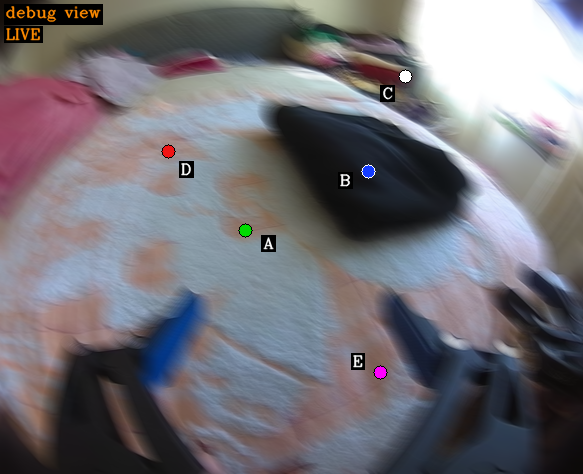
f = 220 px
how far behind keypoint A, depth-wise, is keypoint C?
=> roughly 117.0 centimeters
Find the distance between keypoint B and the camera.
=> roughly 18.0 centimeters
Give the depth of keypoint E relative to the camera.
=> roughly 12.1 centimeters
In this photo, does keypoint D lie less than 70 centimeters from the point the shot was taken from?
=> yes
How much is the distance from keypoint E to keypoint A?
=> roughly 15.4 centimeters
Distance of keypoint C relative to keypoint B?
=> roughly 194.0 centimeters
